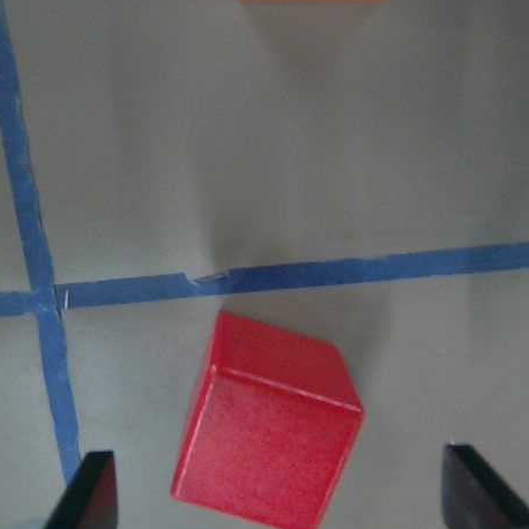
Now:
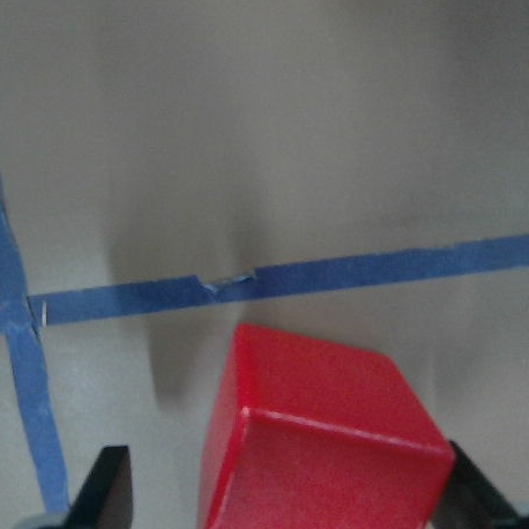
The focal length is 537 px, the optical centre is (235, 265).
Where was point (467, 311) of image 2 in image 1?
[395, 309]
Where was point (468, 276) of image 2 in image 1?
[395, 281]
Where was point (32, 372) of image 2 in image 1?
[55, 345]
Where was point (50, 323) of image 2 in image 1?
[70, 307]
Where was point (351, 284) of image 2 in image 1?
[304, 285]
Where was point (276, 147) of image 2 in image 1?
[247, 178]
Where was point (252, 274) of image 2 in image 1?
[226, 273]
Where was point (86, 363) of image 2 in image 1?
[97, 339]
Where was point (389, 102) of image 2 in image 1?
[333, 146]
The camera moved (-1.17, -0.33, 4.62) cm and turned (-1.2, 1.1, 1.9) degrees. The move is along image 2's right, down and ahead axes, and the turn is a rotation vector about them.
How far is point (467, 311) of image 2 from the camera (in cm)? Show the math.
Same point in image 1: (395, 309)
Lens distortion: small
Corrected for the turn = (395, 309) rotated by (1.2, -1.1, -1.9) degrees = (385, 292)
Shift in x = 385 - 467 = -82 px
Pixels from centre = 385 - 235 = 150 px
Depth = (focal length × move right - pixels from centre × move ahead) / shift = (537 × (-1.17) - 150 × 4.62) / (-82) = (-628.29 - 693) / (-82) = -1321.29 / (-82) = 16.1 cm
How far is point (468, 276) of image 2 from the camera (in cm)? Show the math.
Same point in image 1: (395, 281)
Lens distortion: small
Corrected for the turn = (395, 281) rotated by (1.2, -1.1, -1.9) degrees = (384, 265)
Shift in x = 384 - 468 = -84 px
Pixels from centre = 384 - 235 = 149 px
Depth = (focal length × move right - pixels from centre × move ahead) / shift = (537 × (-1.17) - 149 × 4.62) / (-84) = (-628.29 - 688.38) / (-84) = -1316.67 / (-84) = 15.7 cm
